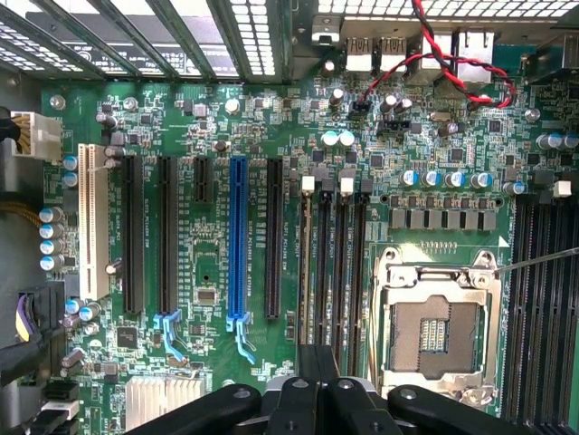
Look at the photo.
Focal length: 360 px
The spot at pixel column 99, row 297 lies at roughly 20.0cm from the camera.
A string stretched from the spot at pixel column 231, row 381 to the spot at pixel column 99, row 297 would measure 9.2cm.
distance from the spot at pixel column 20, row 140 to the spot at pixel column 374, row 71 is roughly 19.2cm
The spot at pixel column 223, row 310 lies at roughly 21.3cm from the camera.
